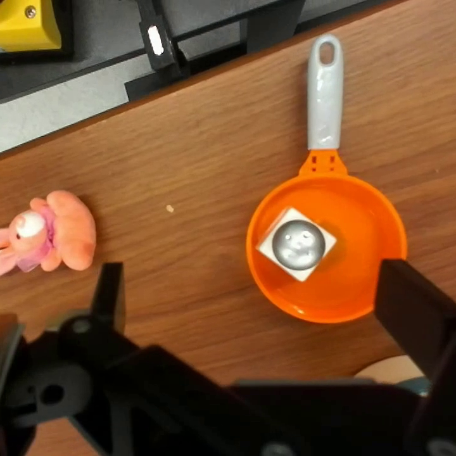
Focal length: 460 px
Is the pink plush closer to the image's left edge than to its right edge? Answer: Yes.
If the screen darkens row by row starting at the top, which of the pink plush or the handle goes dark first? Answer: The handle.
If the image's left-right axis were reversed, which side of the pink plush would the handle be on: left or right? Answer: Left.
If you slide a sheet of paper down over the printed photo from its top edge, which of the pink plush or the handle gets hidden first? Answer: The handle.
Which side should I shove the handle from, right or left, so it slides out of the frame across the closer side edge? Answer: Left.
